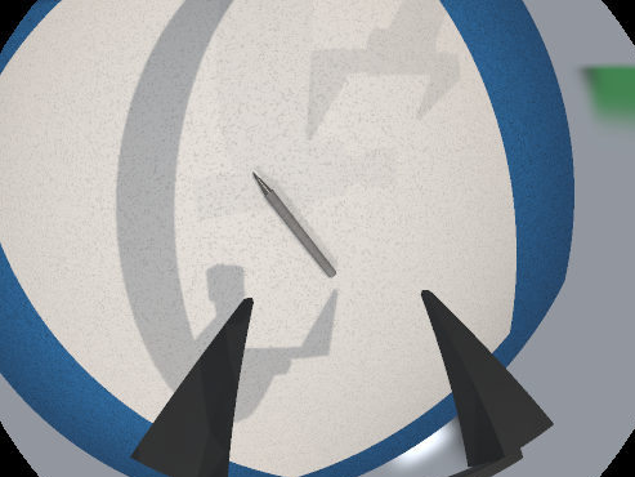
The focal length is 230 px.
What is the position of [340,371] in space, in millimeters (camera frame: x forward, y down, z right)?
(332, 219, 38)

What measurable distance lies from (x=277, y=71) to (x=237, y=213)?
0.525ft

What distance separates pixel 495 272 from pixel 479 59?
1754 mm

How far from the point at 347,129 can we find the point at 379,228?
0.13 m

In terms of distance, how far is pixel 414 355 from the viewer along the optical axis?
0.38m

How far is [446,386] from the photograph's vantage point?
0.48m

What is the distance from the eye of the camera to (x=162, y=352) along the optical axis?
0.792ft

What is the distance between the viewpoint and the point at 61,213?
15.7cm

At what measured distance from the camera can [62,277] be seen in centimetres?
17.2

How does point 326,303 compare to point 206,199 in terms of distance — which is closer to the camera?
point 206,199

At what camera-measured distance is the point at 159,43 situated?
146mm

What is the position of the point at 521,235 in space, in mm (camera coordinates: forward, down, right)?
(1624, -28, 1992)

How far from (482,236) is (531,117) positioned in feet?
7.85

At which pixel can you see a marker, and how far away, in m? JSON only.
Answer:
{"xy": [295, 227], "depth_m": 0.238}

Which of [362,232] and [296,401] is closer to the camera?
[362,232]

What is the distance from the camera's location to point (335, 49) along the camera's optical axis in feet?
0.67

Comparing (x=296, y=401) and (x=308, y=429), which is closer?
(x=296, y=401)

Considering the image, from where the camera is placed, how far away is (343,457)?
465mm
